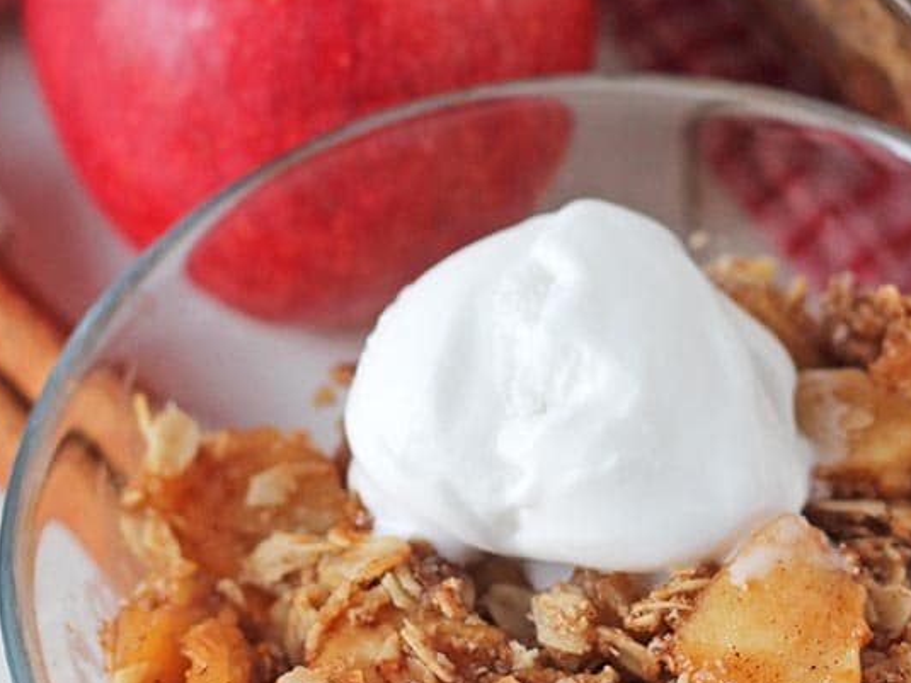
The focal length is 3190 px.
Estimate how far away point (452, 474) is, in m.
0.354
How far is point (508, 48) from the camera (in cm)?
42.2
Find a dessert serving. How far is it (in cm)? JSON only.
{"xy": [595, 637], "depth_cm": 34.9}
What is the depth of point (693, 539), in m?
0.353
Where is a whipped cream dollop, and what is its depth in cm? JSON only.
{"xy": [574, 401], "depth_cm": 35.2}
